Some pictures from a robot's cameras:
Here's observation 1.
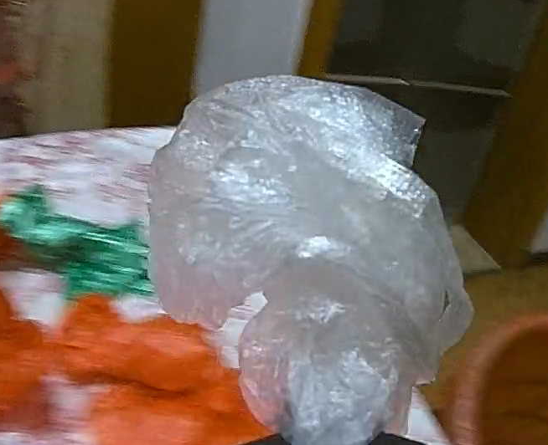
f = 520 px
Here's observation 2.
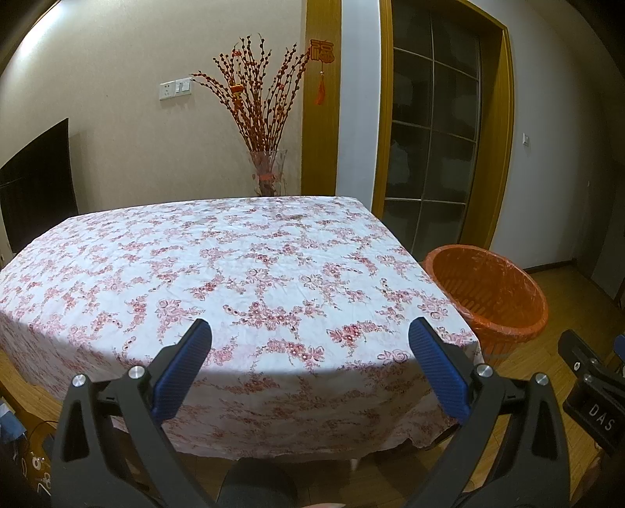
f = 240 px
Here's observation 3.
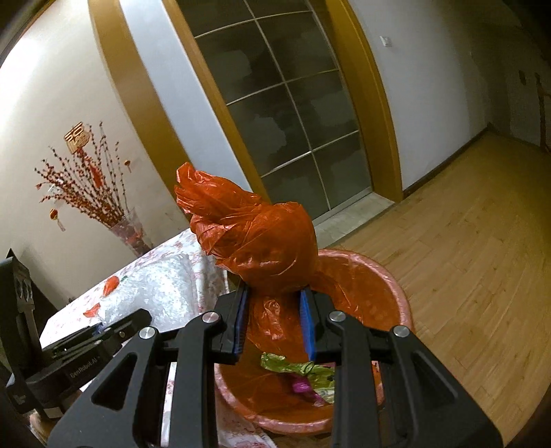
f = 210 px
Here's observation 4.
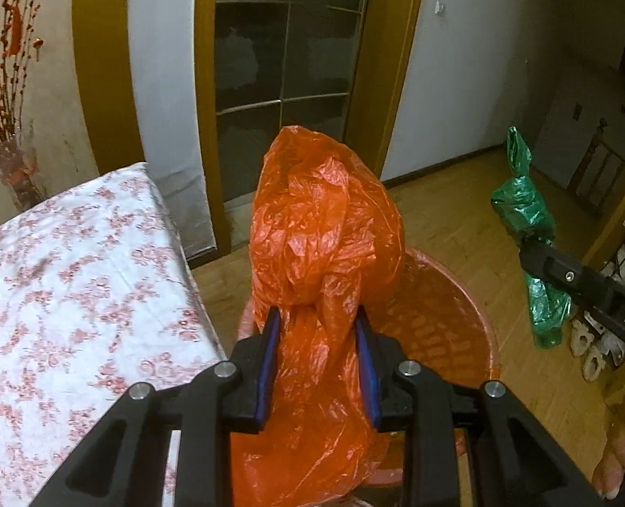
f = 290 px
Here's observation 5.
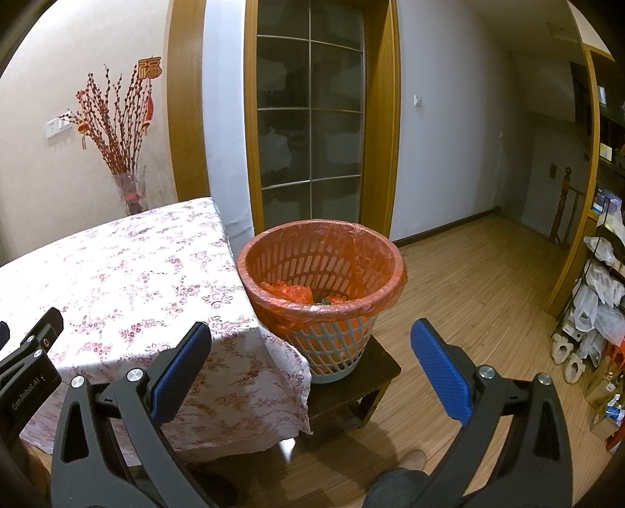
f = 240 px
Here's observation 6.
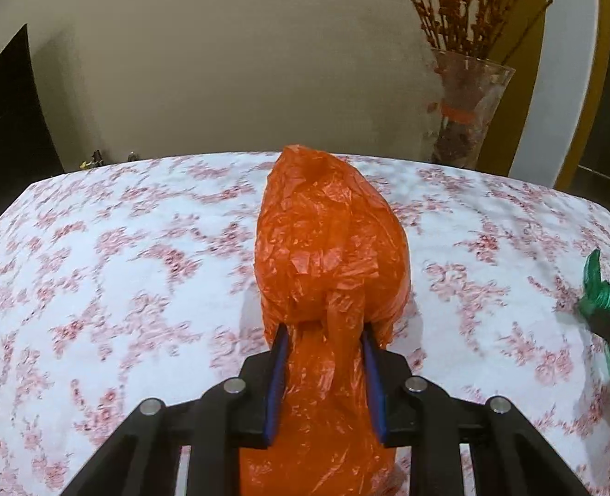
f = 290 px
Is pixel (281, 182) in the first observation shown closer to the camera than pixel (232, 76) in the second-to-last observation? Yes.
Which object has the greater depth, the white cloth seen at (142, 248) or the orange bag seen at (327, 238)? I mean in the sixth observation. The white cloth.
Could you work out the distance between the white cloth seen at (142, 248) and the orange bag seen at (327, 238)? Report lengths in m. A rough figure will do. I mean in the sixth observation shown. 0.19 m.
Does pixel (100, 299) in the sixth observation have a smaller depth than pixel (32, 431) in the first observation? Yes.
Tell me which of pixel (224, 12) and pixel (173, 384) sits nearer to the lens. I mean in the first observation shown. Pixel (173, 384).
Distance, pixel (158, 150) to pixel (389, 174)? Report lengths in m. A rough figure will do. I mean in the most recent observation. 0.78 m.
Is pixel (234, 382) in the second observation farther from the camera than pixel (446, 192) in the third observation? No.
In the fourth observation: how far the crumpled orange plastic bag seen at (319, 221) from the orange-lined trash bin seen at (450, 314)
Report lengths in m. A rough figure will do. 0.30 m.
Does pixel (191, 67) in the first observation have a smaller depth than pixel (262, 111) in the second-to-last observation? Yes.
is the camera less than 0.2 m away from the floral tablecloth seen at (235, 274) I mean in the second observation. No.
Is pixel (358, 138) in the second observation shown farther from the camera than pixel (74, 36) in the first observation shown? Yes.
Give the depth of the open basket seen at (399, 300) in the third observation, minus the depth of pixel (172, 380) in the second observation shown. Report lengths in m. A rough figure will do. 0.15 m.
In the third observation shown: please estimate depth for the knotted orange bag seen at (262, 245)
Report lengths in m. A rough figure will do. 0.10 m.
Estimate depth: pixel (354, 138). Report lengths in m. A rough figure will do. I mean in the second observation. 1.01 m.
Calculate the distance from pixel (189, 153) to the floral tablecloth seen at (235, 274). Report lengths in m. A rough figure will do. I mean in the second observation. 0.92 m.
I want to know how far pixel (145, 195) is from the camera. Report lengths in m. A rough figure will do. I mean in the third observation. 0.89 m.
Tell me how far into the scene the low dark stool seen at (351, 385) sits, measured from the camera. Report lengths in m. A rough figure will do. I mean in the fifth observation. 0.46 m.
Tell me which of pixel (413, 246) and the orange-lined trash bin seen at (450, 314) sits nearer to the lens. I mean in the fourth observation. The orange-lined trash bin seen at (450, 314).
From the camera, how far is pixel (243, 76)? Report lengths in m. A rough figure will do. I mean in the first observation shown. 0.98 m.
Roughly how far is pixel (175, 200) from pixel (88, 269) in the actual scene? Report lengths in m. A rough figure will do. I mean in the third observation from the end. 0.76 m.
